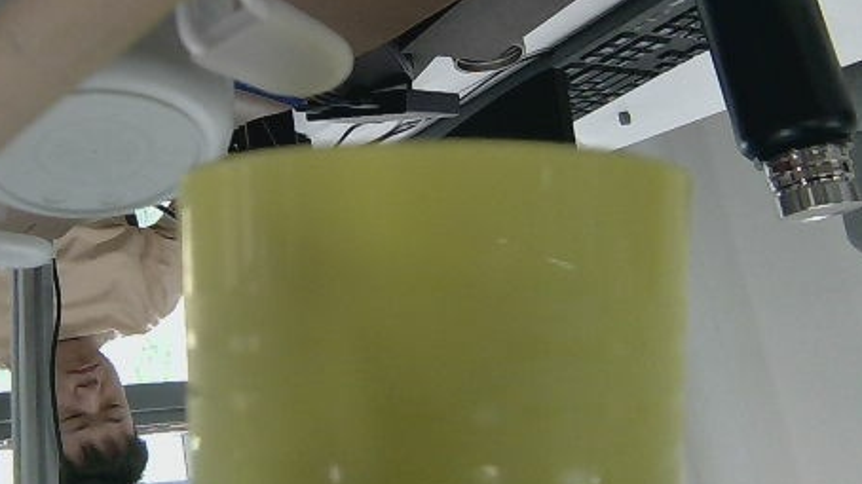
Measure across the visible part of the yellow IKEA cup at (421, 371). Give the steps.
Real span ≈ 6.9 cm
Edge pixels: (190, 371), (680, 371)
Span in pixels = 680 - 190 = 490 px
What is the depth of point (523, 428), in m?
0.107
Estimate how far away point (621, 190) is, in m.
0.114
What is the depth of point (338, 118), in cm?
78.1
